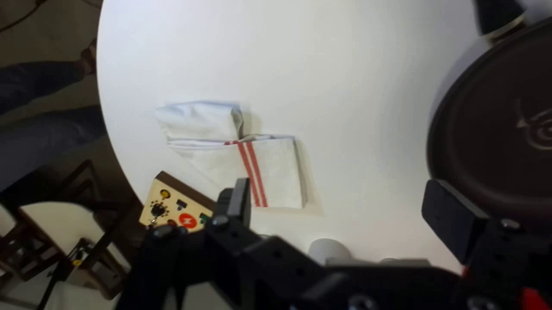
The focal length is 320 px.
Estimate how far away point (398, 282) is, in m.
0.090
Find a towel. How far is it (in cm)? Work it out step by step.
Position in the image: (257, 157)
Edge pixels: (156, 110), (302, 189)
Size in the image = √((302 - 156)² + (189 - 110)²) = 166 px
Real size ≈ 29.5 cm
Distance = focal length × real size / size in the image = 320 × 29.5 / 166 = 56.9 cm
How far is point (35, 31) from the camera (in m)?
1.540
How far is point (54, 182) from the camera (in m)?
2.224
